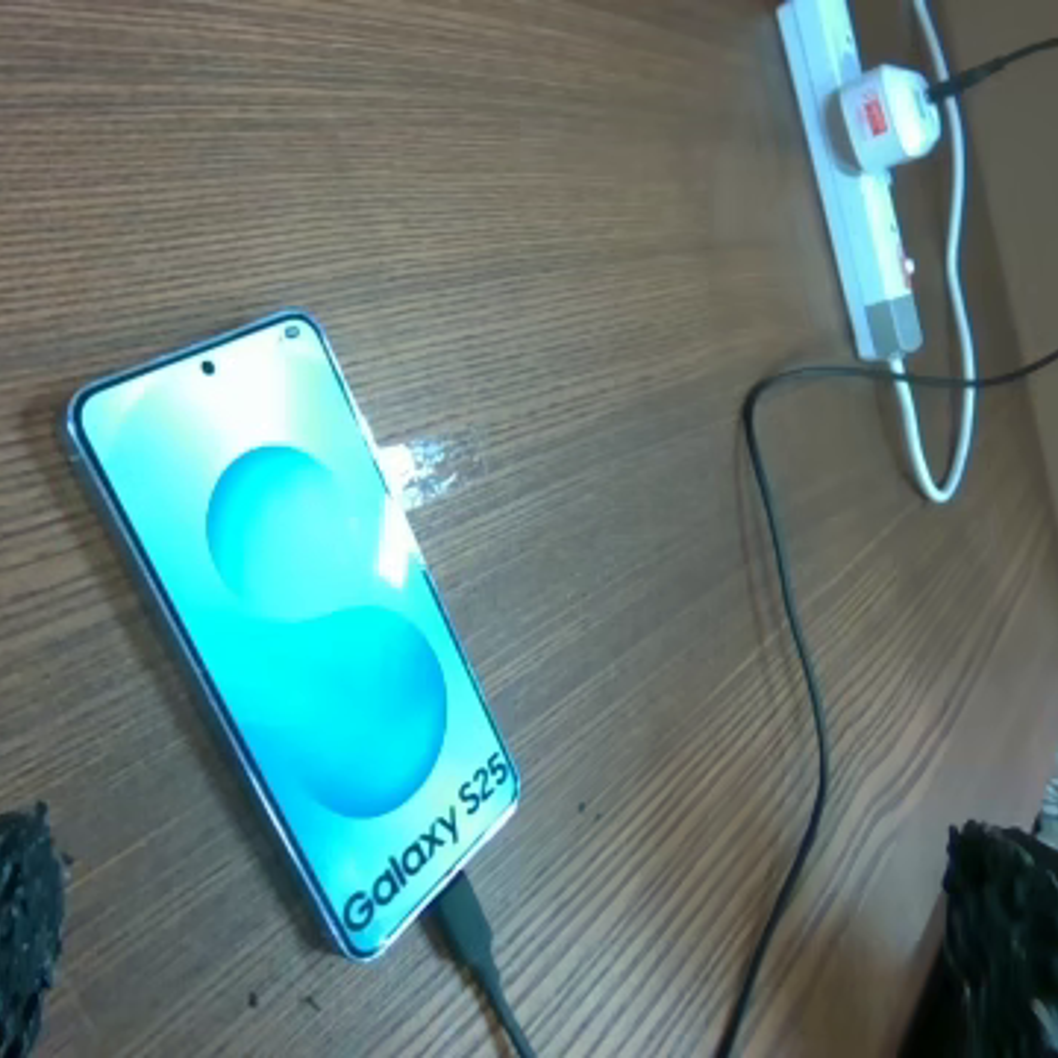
the phone maximum length ... 14.4 centimetres
the white plug camera distance ... 49.1 centimetres
gripper opening for the white plug ... 4.5 centimetres
the white plug at column 889, row 116 to the phone at column 221, row 442 dist ... 42.6 centimetres
